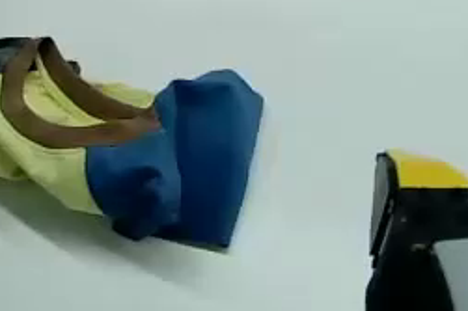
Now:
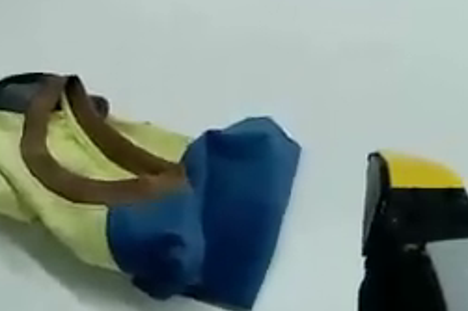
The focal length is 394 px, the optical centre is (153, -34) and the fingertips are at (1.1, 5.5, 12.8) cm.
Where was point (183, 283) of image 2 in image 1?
[160, 222]
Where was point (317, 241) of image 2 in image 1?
[285, 186]
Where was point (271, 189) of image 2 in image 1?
[237, 134]
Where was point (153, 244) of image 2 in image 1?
[131, 179]
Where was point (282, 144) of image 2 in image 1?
[245, 94]
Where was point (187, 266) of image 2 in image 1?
[165, 199]
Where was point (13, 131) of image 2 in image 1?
out of view
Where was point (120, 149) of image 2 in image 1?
[93, 101]
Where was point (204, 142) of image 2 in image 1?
[172, 89]
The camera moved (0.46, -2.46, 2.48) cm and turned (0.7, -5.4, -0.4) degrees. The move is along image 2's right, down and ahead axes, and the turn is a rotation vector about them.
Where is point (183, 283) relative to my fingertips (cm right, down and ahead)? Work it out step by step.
In image 1: (160, 222)
Lens distortion: too large to triangulate
Estimated depth ~ 15.7 cm
Right of the camera ~ 1.6 cm
Down from the camera ~ 16.7 cm
Offset = (right, down, depth) - fingertips = (1.6, 16.7, 15.7) - (1.1, 5.5, 12.8) = (0.5, 11.2, 2.9) cm
Between the fingers? no
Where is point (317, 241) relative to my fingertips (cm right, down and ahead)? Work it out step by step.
In image 1: (285, 186)
Lens distortion: too large to triangulate
Estimated depth ~ 18.2 cm
Right of the camera ~ 10.0 cm
Down from the camera ~ 16.8 cm
Offset = (right, down, depth) - fingertips = (10.0, 16.8, 18.2) - (1.1, 5.5, 12.8) = (8.9, 11.3, 5.4) cm
Between the fingers? no
